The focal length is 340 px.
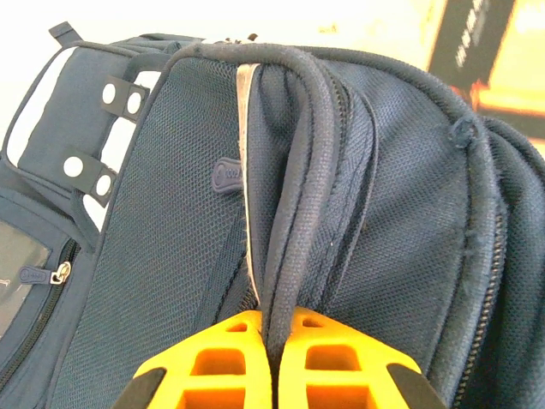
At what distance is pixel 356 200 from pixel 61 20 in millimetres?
465

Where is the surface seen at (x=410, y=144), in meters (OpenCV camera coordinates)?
(0.040, -0.017, 0.097)

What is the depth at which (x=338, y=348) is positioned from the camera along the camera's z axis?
71 millimetres

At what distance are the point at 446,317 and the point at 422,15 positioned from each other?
1.595 ft

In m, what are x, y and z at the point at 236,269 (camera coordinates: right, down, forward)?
(-0.011, 0.020, 0.104)

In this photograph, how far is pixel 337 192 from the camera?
0.089 metres

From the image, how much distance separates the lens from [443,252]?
89 mm

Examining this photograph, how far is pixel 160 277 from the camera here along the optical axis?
0.118m

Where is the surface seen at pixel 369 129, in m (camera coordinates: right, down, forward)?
(0.027, -0.021, 0.094)

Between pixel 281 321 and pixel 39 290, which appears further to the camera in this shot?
pixel 39 290

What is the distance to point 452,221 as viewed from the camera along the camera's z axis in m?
0.090

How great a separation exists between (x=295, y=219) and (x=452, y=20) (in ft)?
1.671

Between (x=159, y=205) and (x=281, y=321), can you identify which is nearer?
(x=281, y=321)

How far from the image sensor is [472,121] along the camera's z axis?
0.095m

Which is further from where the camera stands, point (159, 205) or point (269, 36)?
point (269, 36)

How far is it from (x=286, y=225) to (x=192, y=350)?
0.108 feet

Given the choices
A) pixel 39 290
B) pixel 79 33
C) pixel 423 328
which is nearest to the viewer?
pixel 423 328

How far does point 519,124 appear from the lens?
40.8 cm

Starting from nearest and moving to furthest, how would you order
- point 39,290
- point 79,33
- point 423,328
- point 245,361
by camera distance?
1. point 245,361
2. point 423,328
3. point 39,290
4. point 79,33

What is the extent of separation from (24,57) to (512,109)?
0.587m

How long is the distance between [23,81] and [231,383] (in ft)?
1.455

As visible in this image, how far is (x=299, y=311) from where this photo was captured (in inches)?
3.35

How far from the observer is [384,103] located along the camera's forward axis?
0.102 m
